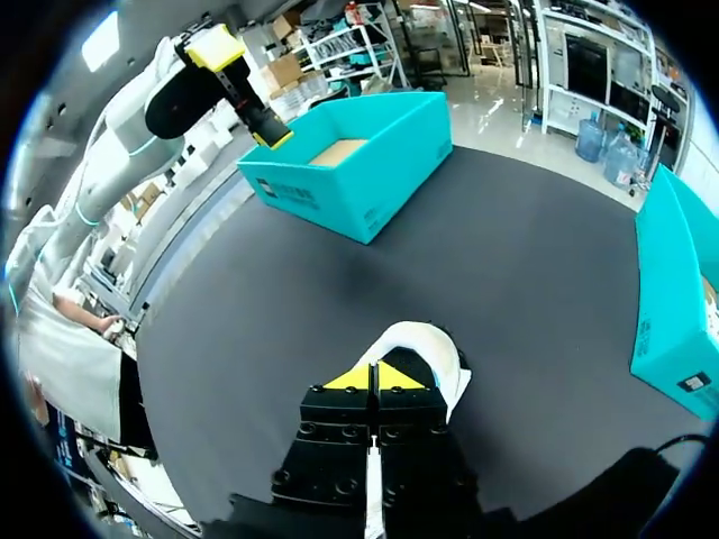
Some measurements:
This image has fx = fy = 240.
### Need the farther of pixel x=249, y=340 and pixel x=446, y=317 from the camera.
pixel x=249, y=340

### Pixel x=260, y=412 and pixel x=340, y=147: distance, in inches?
around 24.8 inches

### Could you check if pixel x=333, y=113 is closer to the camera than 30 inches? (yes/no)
yes

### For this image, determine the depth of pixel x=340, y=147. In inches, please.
around 22.7 inches

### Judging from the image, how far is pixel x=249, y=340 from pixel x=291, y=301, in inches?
around 3.8 inches

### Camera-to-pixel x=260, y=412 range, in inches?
around 10.0 inches

